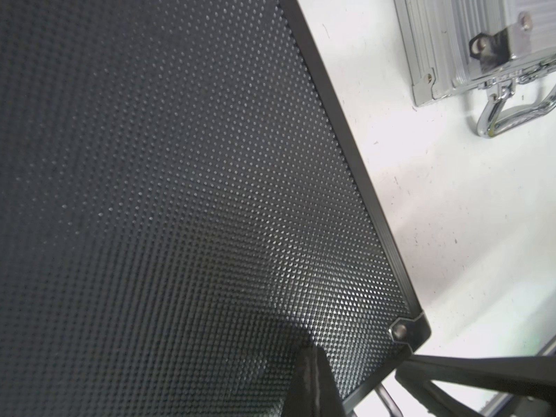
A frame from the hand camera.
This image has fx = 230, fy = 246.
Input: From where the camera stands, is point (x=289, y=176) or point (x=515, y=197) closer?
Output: point (x=289, y=176)
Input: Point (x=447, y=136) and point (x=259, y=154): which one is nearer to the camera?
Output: point (x=259, y=154)
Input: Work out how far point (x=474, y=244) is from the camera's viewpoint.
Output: 199 millimeters
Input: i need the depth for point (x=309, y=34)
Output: 83 millimeters
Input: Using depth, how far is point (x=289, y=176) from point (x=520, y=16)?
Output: 134 millimeters
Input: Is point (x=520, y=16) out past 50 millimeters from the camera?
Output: yes
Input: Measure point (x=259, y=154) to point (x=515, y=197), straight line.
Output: 263 millimeters
